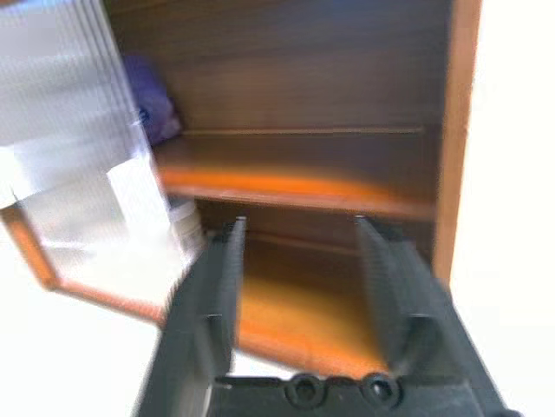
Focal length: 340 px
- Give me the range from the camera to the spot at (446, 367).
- The camera sees the spot at (446, 367) at a depth of 7.0 centimeters.
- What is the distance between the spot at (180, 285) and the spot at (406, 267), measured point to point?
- The actual distance between the spot at (180, 285) and the spot at (406, 267) is close to 5.6 centimeters.
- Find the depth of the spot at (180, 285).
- The spot at (180, 285) appears at a camera distance of 8.5 centimeters.
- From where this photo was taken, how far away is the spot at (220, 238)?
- The spot at (220, 238) has a depth from the camera of 10.2 centimeters.
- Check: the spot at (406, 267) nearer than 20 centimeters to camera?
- yes
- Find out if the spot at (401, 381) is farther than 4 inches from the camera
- no
